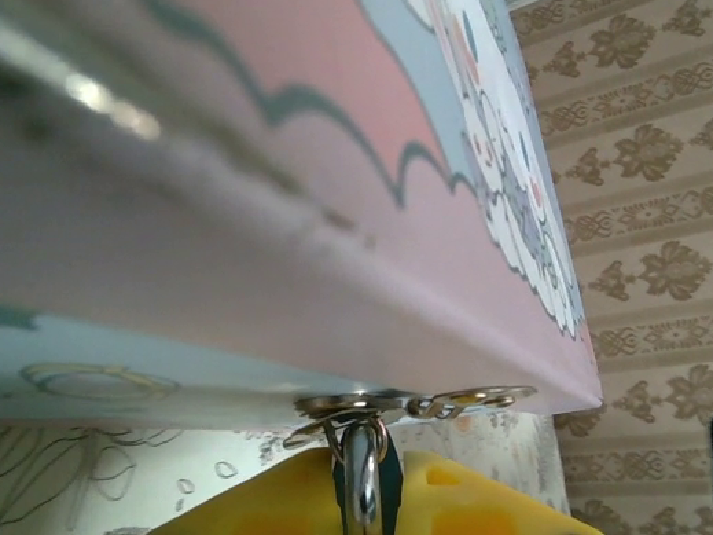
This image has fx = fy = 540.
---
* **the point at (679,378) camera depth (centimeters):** 58.7
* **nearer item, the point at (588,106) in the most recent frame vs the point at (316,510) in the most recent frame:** point at (316,510) in the most recent frame
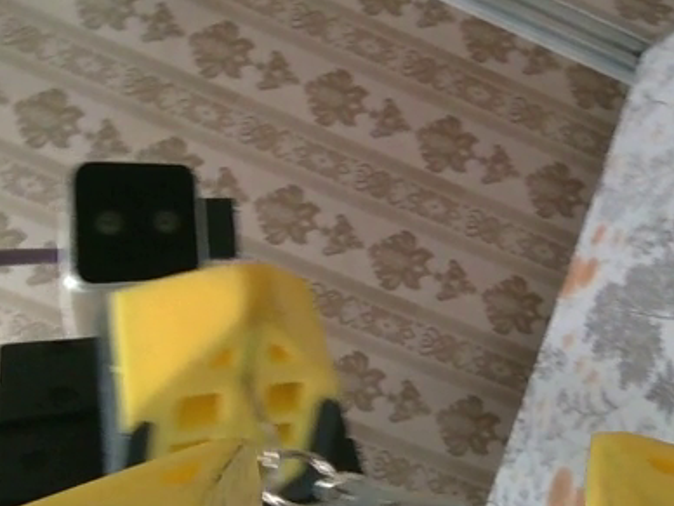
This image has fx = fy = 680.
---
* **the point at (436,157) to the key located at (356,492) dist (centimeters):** 59.3
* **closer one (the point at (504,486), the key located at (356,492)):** key located at (356,492)
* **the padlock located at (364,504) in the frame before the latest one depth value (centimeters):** 7.1
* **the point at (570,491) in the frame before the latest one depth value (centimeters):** 62.1
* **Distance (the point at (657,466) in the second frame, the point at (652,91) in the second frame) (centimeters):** 62.9
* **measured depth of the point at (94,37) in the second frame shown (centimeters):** 74.9
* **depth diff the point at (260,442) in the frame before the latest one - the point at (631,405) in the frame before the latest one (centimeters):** -46.5
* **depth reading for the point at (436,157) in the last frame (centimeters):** 75.7
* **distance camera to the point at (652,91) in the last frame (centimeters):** 61.7
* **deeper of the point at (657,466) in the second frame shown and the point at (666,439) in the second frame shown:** point at (666,439) in the second frame shown
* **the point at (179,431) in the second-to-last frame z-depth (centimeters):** 11.5
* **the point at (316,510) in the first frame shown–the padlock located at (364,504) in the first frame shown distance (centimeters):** 0.7
